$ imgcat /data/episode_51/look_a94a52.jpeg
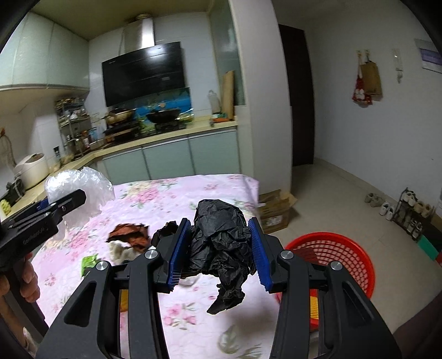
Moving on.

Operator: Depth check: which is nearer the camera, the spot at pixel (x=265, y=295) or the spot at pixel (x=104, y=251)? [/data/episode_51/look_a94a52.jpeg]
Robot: spot at pixel (x=265, y=295)
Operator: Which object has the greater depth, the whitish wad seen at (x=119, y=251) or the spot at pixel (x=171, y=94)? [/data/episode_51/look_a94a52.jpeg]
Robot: spot at pixel (x=171, y=94)
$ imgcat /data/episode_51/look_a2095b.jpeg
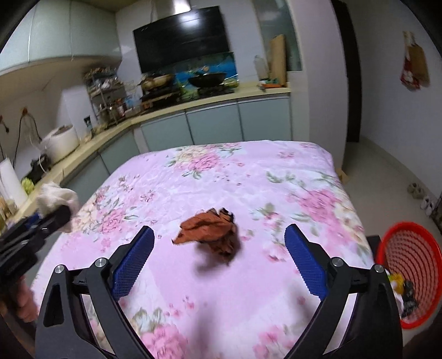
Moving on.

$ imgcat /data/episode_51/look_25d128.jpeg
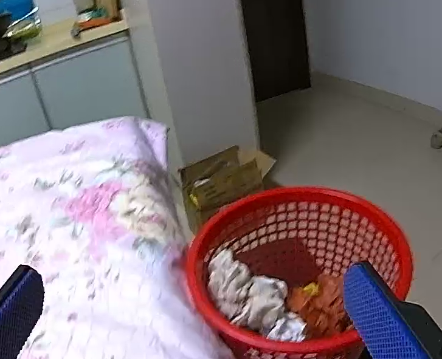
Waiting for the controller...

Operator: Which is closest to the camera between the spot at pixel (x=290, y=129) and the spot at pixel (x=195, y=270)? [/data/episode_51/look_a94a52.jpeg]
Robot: spot at pixel (x=195, y=270)
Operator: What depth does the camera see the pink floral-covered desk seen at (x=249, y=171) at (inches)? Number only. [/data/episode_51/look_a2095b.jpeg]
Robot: 14.6
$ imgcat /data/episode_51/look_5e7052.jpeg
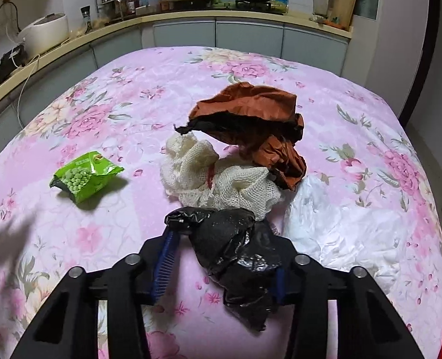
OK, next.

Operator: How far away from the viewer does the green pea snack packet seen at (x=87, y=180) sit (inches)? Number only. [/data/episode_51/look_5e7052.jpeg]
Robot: 5.1
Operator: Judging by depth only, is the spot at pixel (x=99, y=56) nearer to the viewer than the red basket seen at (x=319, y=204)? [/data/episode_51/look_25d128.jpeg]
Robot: No.
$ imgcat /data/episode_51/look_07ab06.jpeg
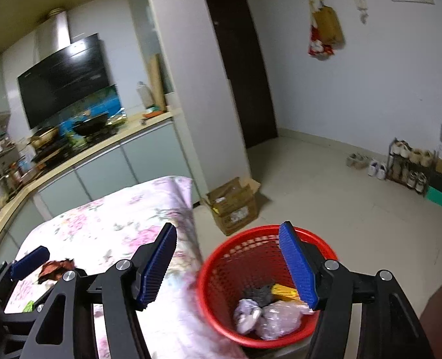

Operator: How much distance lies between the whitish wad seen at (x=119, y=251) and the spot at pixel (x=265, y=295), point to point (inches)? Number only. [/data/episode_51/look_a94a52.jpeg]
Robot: 10.7
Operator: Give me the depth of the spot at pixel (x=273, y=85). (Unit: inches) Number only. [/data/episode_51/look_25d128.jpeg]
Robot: 96.9
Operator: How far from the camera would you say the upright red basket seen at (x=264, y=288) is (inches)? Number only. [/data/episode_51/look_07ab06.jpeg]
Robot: 13.2
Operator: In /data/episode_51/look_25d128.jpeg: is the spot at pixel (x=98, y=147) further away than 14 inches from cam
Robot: Yes.
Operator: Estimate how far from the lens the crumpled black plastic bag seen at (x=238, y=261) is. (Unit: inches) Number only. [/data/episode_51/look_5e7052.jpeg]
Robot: 3.2
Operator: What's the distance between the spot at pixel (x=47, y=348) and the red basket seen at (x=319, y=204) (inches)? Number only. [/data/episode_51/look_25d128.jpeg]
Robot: 12.1
